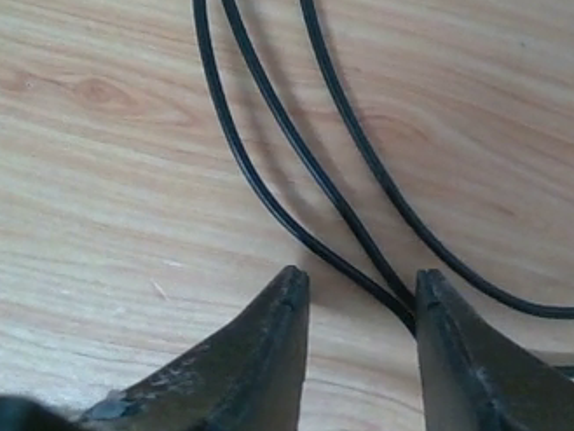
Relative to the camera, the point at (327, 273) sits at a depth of 15.4cm.
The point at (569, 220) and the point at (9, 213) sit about 12.6cm from each other.
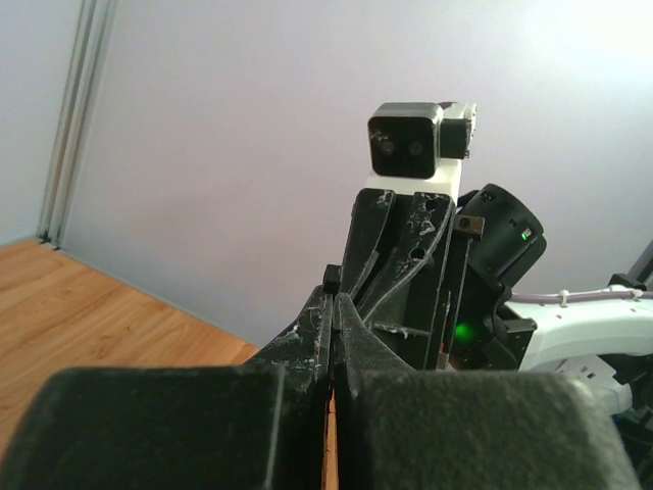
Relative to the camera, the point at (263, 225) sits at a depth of 73.4cm.
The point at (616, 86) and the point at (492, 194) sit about 47.4cm from each other.
